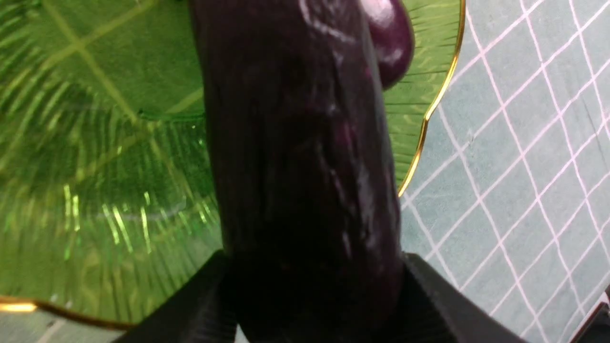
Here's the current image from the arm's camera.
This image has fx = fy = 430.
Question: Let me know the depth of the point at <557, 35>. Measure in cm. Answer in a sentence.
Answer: The point at <557, 35> is at a depth of 30.4 centimetres.

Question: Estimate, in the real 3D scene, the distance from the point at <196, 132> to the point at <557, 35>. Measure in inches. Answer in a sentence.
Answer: From the point at <196, 132> to the point at <557, 35> it is 10.5 inches.

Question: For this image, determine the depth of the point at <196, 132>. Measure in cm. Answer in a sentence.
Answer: The estimated depth of the point at <196, 132> from the camera is 18.6 centimetres.

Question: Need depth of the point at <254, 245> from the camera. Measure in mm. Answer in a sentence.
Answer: From the lens, the point at <254, 245> is about 91 millimetres away.

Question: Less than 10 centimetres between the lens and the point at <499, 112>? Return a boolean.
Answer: False

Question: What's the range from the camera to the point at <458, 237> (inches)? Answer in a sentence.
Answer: The point at <458, 237> is at a depth of 10.9 inches.

